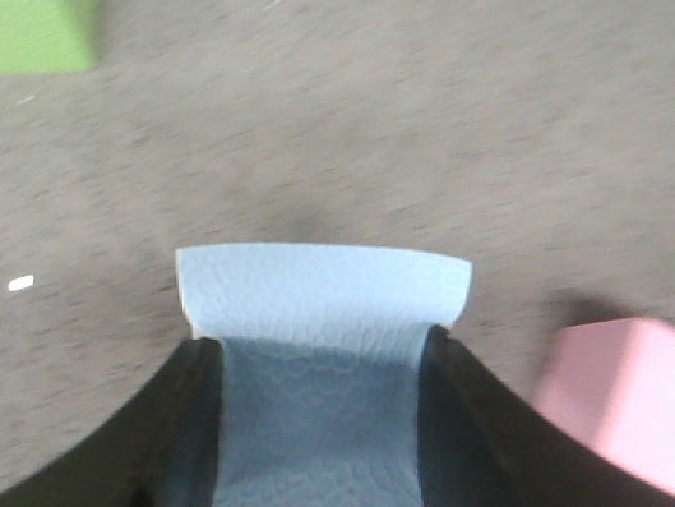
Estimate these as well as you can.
<question>Q: distance between the spot at [86, 206] and the spot at [38, 360] (inches)? Roughly is fine. Number only.</question>
<answer>3</answer>
<question>Who is nearer to the camera, the spot at [158, 473] or the spot at [582, 75]?</question>
<answer>spot at [158, 473]</answer>
<question>need distance the spot at [496, 441] to the spot at [582, 75]
I need it in inches. Roughly is fine. Number only.</question>
<answer>11</answer>
<question>Depth check: which is nearer the camera, the spot at [593, 40] or the spot at [86, 206]?</question>
<answer>spot at [86, 206]</answer>
<question>Kindly provide the distance between the spot at [593, 40] and the spot at [61, 483]. I need it in inches. Roughly is fine. Number only.</question>
<answer>13</answer>
<question>How far is the spot at [38, 360] from me, looking through this camera (inches)? Roughly is fine. Number only.</question>
<answer>10</answer>
